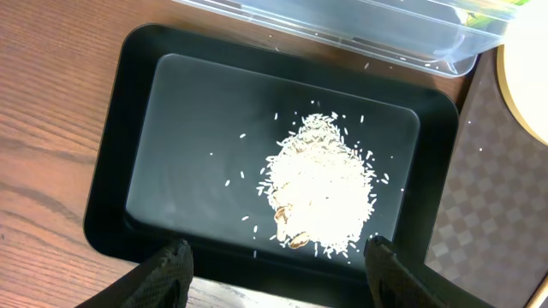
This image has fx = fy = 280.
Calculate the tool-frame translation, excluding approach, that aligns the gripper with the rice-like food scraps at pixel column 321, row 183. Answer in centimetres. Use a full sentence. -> The alignment correction needed for the rice-like food scraps at pixel column 321, row 183 in the tool frame is 4.2 centimetres to the right and 6.3 centimetres down.
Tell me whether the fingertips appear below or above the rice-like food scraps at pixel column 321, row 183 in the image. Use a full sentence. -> In the image, the fingertips are below the rice-like food scraps at pixel column 321, row 183.
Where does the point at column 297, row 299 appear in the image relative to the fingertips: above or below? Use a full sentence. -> The point at column 297, row 299 appears below the fingertips in the image.
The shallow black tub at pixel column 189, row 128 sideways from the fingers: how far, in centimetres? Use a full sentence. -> The off-center distance of the shallow black tub at pixel column 189, row 128 from the gripper centerline is 7.8 centimetres to the left.
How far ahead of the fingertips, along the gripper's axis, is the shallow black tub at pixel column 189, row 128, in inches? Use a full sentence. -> The along-axis distance from the fingertips to the shallow black tub at pixel column 189, row 128 works out to 6.6 inches.
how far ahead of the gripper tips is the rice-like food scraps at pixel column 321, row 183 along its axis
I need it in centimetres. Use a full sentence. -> Only counting the approach direction, the rice-like food scraps at pixel column 321, row 183 is forward of the fingertip plane by 14.5 centimetres.
